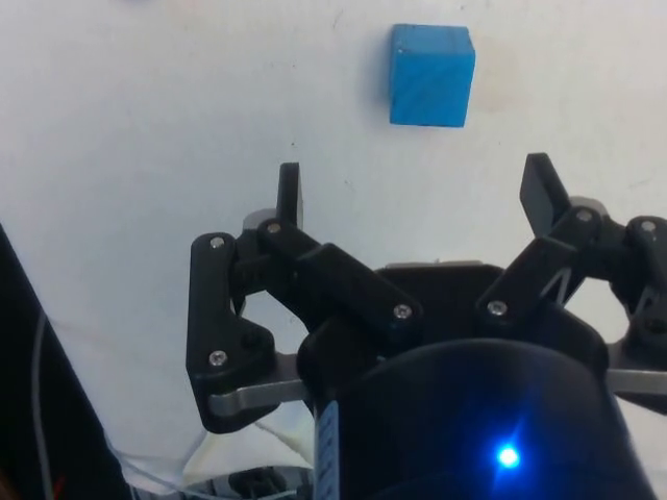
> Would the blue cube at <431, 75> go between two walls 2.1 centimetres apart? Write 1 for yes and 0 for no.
0
